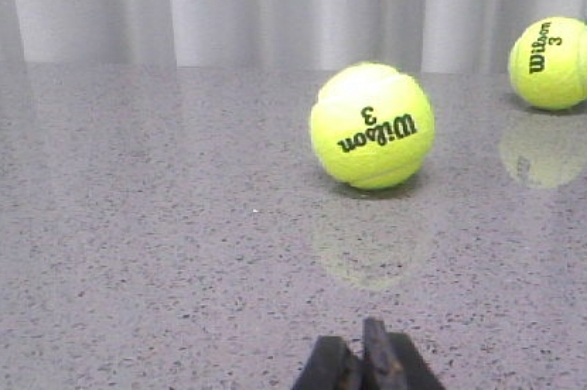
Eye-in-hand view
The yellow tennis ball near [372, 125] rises 6.4 centimetres from the table.
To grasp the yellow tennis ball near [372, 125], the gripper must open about 6.2 centimetres.
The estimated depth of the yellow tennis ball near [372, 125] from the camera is 34.2 centimetres.
